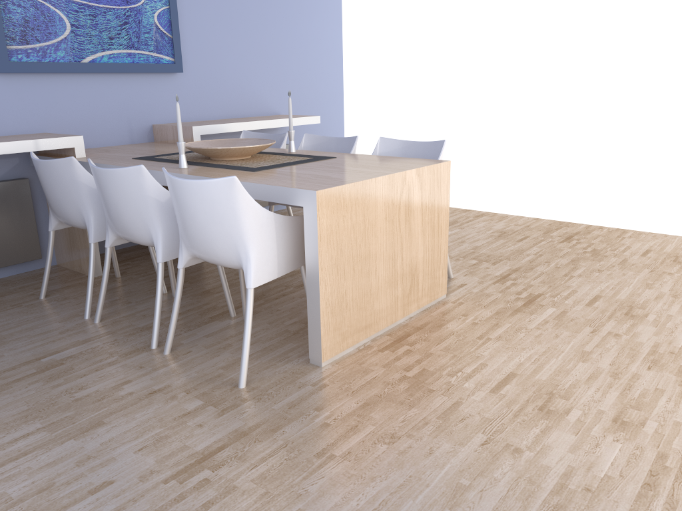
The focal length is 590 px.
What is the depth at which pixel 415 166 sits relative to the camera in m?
2.74

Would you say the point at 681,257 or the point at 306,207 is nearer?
the point at 306,207

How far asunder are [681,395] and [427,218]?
50.2 inches

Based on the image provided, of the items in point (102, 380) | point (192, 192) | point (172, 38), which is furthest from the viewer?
point (172, 38)

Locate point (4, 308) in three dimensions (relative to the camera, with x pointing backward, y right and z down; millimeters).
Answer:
(-3096, -1765, 278)

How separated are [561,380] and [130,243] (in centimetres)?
314

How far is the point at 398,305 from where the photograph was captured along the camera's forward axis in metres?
2.75

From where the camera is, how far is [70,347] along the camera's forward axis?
103 inches

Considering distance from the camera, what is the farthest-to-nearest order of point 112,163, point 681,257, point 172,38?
point 172,38, point 681,257, point 112,163

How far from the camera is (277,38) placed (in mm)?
5009

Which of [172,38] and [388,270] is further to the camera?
[172,38]

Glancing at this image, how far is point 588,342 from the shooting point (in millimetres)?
2543

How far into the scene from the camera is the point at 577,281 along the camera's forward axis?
3322 millimetres

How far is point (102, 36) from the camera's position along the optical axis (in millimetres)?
3771

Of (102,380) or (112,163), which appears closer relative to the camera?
(102,380)

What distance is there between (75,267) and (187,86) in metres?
1.60

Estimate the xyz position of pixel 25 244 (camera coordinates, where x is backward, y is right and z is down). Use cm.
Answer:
(-360, -192, -7)

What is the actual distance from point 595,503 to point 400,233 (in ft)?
4.56

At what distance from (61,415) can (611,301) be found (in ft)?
8.39

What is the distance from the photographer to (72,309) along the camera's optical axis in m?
3.06

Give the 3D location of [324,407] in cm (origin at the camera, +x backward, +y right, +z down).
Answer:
(-208, -6, 54)

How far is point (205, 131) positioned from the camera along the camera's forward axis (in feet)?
13.2

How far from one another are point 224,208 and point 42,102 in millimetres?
2179
